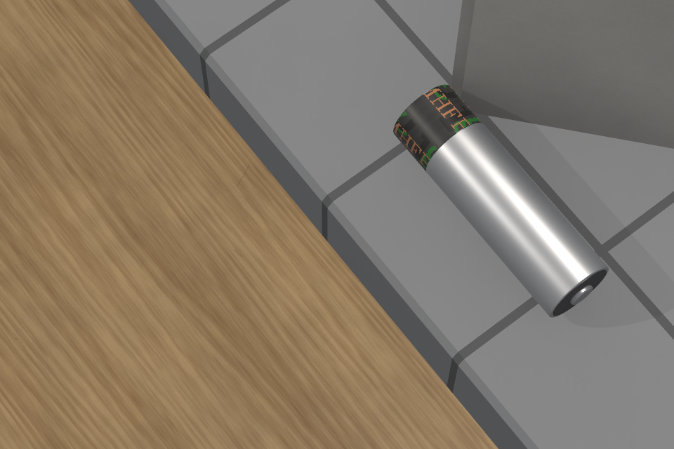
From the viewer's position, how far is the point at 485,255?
526 millimetres

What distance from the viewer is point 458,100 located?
1.721 feet

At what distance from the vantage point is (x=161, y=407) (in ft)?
4.09

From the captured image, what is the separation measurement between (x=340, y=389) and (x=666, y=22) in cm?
80.1

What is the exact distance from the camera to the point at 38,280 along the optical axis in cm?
128.2

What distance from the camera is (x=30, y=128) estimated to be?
132.6 centimetres

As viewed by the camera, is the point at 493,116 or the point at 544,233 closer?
the point at 544,233

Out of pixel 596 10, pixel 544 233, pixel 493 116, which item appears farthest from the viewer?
pixel 493 116

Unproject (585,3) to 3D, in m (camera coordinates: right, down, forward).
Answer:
(0.063, -0.056, 0.472)

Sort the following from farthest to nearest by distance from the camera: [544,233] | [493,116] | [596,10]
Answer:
[493,116], [544,233], [596,10]

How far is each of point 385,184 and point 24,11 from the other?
2.865ft

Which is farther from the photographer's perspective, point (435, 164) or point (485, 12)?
point (435, 164)

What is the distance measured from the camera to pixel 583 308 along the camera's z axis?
0.52 m

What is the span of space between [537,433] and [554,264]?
0.05m

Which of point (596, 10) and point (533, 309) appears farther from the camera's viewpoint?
point (533, 309)

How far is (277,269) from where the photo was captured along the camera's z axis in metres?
1.29

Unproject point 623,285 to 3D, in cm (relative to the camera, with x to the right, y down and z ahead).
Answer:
(8.0, 1.7, 52.3)

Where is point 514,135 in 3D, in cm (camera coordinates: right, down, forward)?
(5.1, -2.6, 54.0)

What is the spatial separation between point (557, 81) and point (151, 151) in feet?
2.71

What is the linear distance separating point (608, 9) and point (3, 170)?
2.930ft

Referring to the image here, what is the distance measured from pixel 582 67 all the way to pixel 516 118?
4.0 centimetres

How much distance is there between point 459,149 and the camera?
515 millimetres

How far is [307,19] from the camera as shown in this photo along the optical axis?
0.55m
